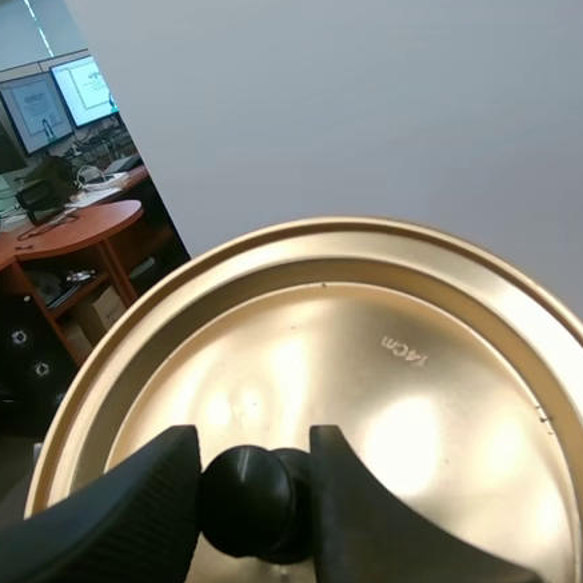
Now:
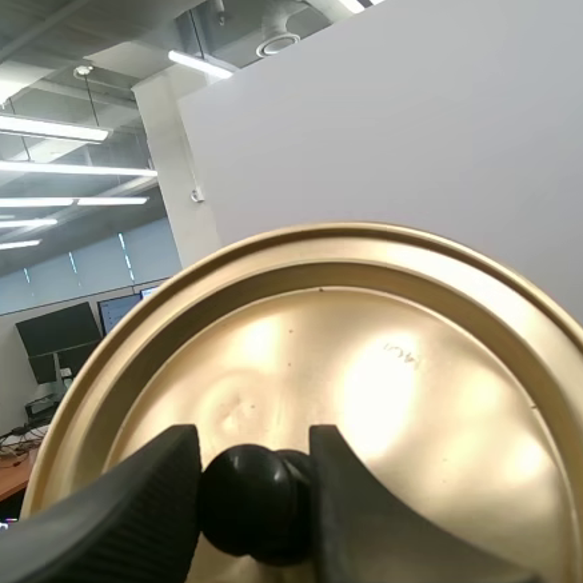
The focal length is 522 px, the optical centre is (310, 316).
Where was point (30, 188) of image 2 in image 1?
out of view
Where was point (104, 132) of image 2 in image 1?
out of view
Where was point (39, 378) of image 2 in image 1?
out of view
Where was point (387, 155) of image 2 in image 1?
out of view
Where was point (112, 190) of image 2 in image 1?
out of view
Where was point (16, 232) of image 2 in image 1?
out of view
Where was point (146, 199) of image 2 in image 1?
out of view
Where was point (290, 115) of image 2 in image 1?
out of view
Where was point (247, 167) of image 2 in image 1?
out of view
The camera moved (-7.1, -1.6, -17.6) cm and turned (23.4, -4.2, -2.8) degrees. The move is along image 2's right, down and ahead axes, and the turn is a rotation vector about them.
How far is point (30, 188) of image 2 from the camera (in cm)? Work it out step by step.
Match in image 1: out of view, so can't triangulate
Estimated depth ≈ 430.9 cm
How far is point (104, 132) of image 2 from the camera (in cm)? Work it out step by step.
Match in image 1: out of view, so can't triangulate
Estimated depth ≈ 366.3 cm
